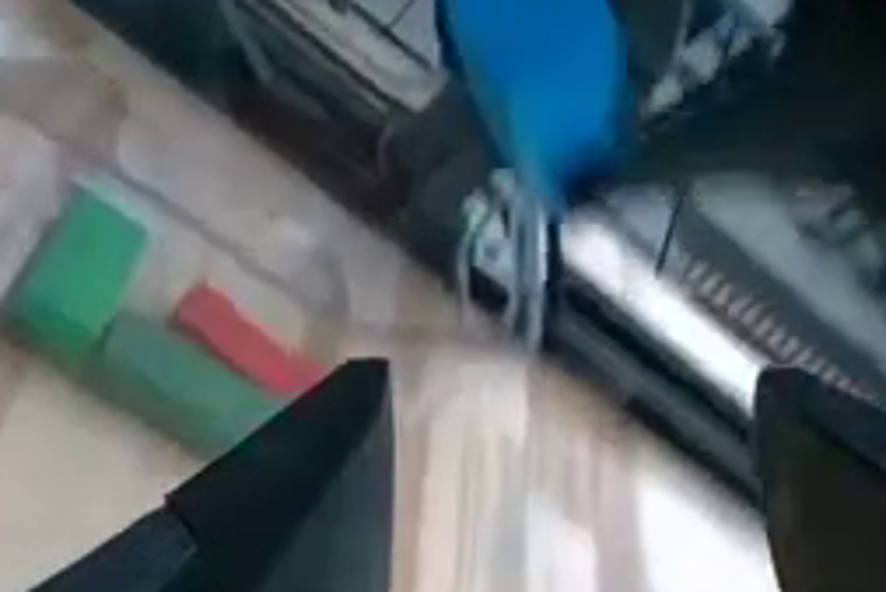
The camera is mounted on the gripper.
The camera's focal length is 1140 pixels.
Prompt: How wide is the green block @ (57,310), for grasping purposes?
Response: About 0.033 m.

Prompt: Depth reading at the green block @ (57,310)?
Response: About 0.364 m.

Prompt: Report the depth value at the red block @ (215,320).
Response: About 0.416 m.

